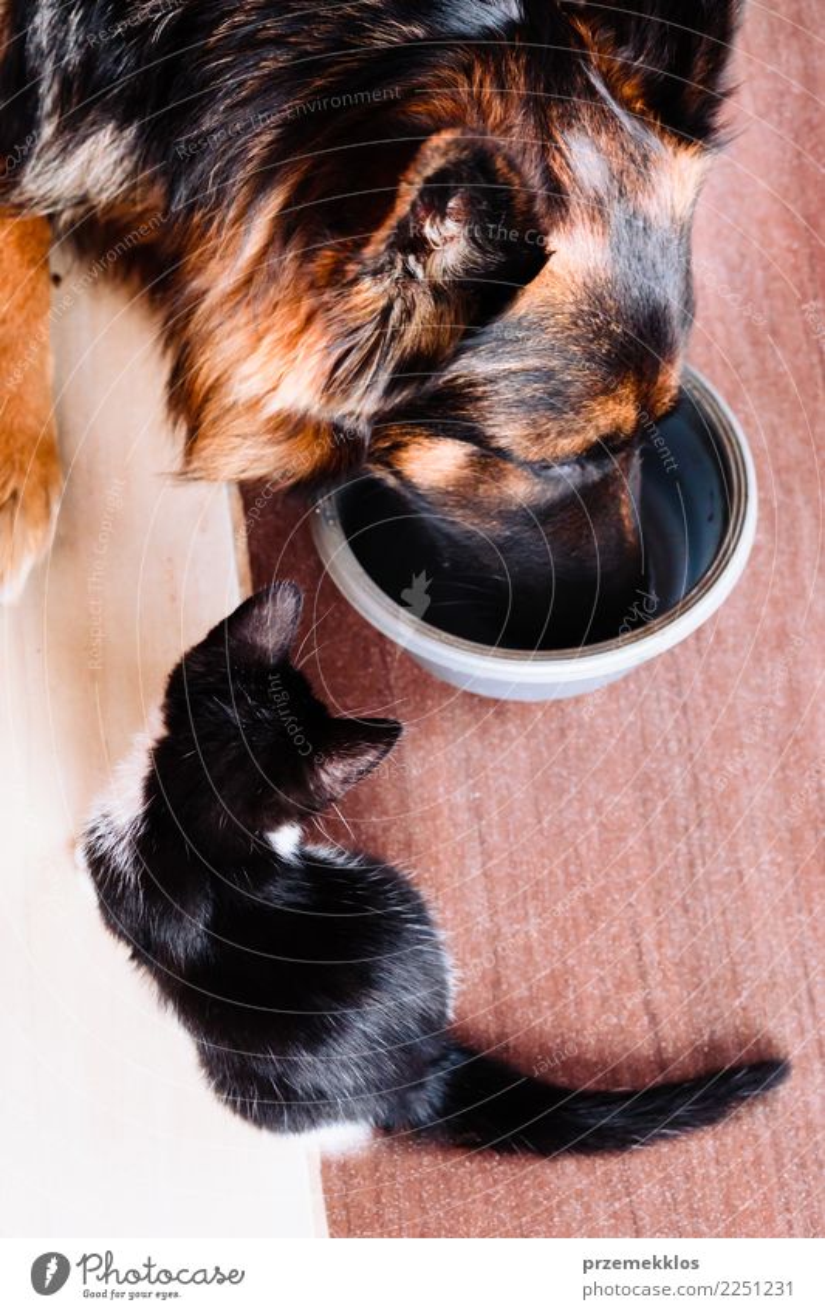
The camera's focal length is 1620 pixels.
- Now find how far the black kitten @ x=321, y=924 is from the bowl rim @ x=587, y=653. Use cm. Number only.
= 16.3
- Measure how far the spot at pixel x=285, y=610 and the spot at pixel x=119, y=509 are from each other. Use cm. Number only.
= 9.8
- Is it more than 50 cm from the camera to the black kitten? (yes/no)
= Yes
- What is the direct line distance between the spot at pixel x=404, y=192 and the spot at pixel x=154, y=599 in cm? Number only.
= 20.7
- What's the z-distance of the bowl rim @ x=587, y=653 from the camera in cm? Number only.
= 69.3
- Estimate the camera's range to the spot at pixel x=154, y=599. Use cm. Number only.
= 72.0
